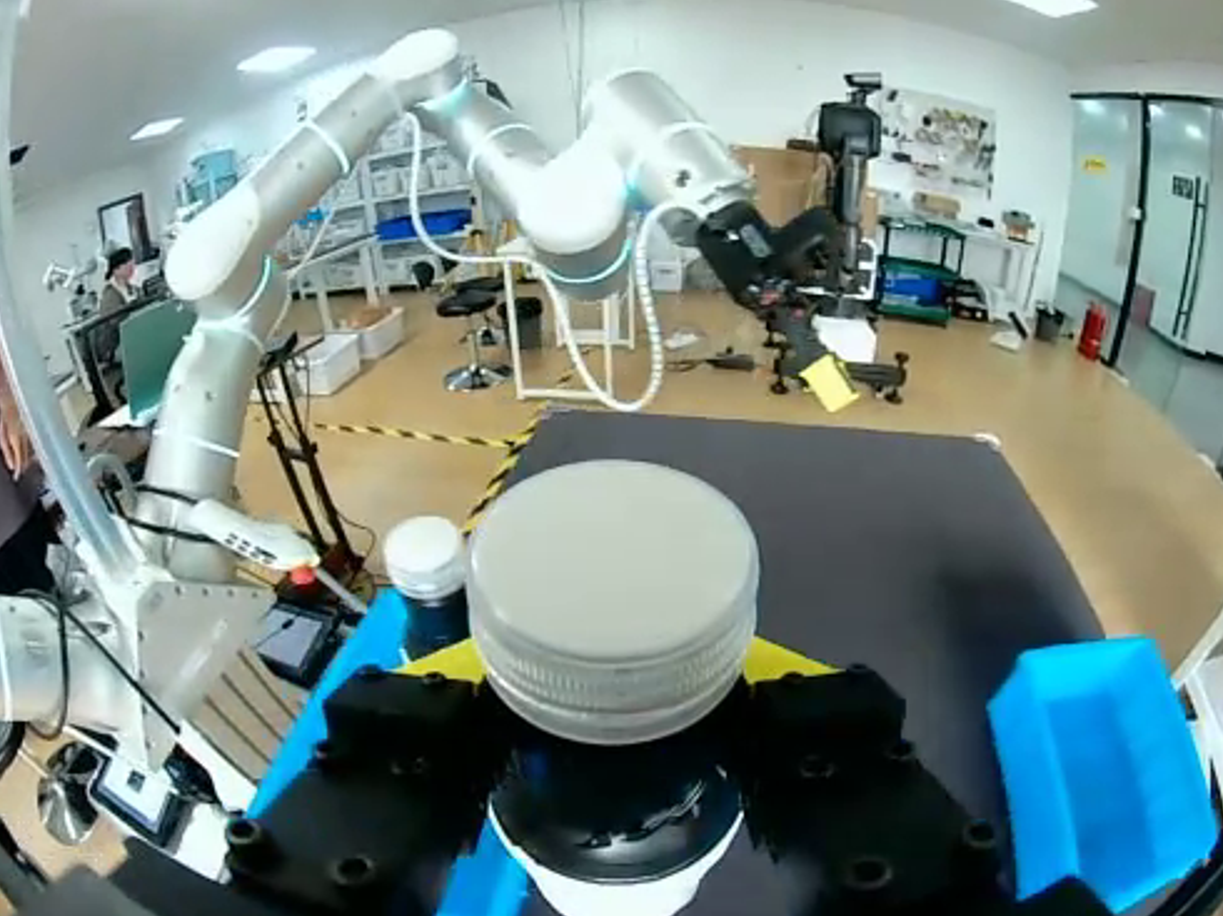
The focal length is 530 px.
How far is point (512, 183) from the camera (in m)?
0.53
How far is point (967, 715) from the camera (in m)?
0.33
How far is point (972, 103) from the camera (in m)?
3.10
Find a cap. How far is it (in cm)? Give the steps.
Position in the image: (612, 595)
Edge pixels: (467, 602), (755, 602)
Size in pixels = 755 - 467 = 288 px
Real size: about 4.0 cm
Distance from the camera = focal length * real size / size in pixels = 530 * 4.0 / 288 = 7.4 cm
